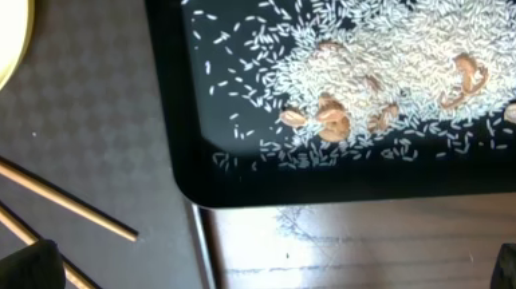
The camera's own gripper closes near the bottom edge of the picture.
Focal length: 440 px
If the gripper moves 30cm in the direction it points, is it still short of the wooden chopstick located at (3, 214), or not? No
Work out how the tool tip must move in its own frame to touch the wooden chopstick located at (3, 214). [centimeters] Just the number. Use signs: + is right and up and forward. (-21.4, -13.8, 20.6)
